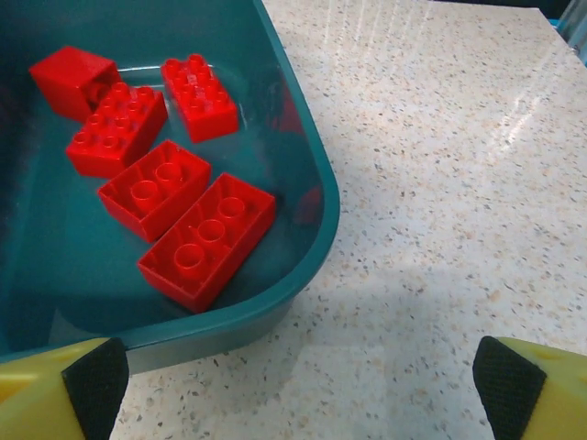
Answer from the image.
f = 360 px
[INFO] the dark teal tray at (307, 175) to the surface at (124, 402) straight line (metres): 0.12
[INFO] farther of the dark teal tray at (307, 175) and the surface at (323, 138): surface at (323, 138)
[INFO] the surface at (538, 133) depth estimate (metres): 0.27
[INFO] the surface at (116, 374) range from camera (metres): 0.09
